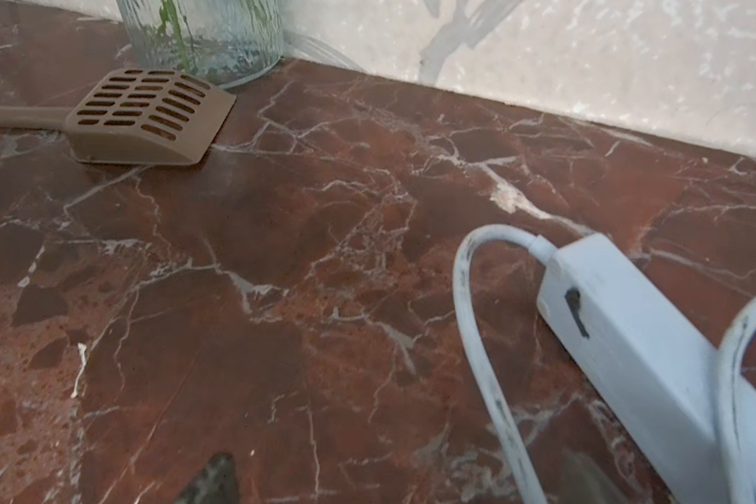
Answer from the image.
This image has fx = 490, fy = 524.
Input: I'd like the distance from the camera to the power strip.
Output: The power strip sits 0.184 metres from the camera.
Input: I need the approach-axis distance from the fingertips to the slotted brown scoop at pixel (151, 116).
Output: Ignoring sideways offset, the slotted brown scoop is ahead of the fingertips along the gripper's pointing direction by 0.259 metres.
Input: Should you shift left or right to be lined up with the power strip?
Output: From the hand's current position, the power strip is to the right.
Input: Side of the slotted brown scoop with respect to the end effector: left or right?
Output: The side of the gripper that the slotted brown scoop is on is the left.
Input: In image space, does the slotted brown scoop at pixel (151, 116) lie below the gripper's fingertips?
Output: No.
